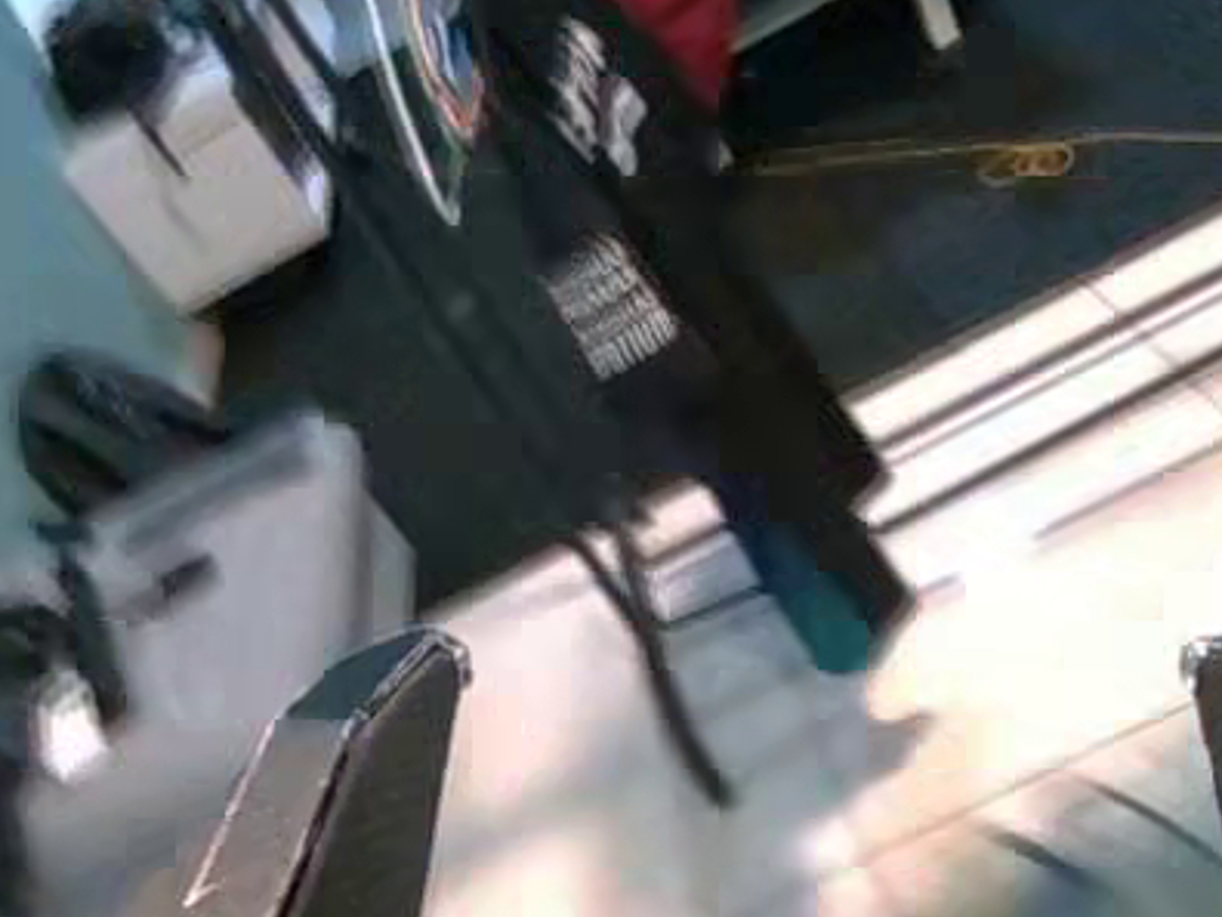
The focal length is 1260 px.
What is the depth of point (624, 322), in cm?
88.3
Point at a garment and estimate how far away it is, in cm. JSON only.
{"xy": [695, 359], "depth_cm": 89.6}
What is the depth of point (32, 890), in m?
1.019
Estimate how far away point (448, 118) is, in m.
0.861
